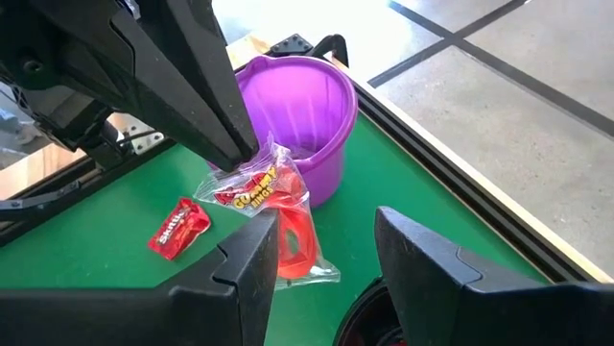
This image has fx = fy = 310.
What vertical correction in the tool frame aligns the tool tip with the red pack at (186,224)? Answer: down by 154 mm
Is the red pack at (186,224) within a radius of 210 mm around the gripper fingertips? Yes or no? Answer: no
